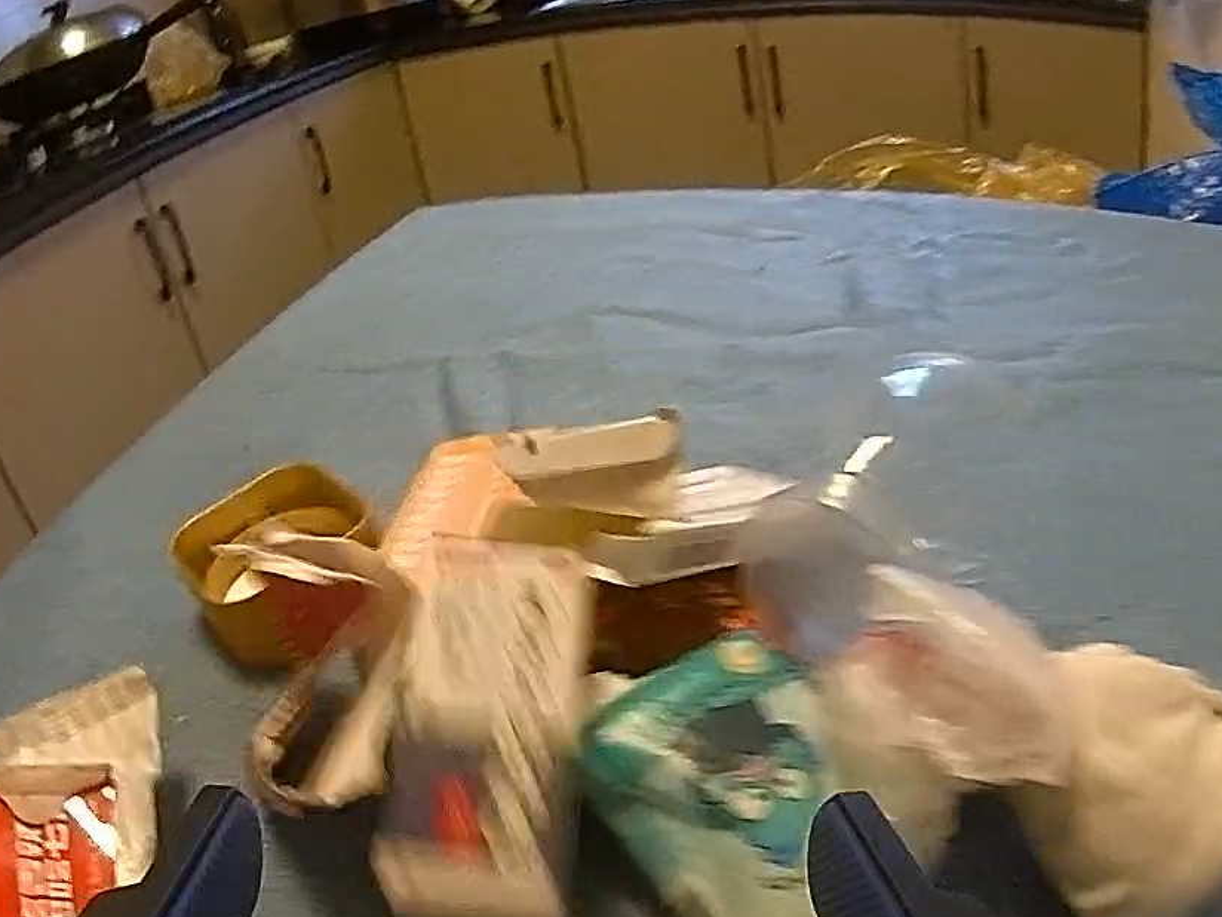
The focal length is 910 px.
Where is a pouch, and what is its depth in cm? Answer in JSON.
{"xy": [46, 842], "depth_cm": 19.1}
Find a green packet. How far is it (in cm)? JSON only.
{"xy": [714, 782], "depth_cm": 18.3}
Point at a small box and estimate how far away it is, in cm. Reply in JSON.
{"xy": [476, 767], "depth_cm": 17.8}
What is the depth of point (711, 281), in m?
0.48
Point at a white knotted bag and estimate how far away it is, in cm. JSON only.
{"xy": [1144, 797], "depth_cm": 15.1}
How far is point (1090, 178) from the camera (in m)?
0.79
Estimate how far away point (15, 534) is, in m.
1.00
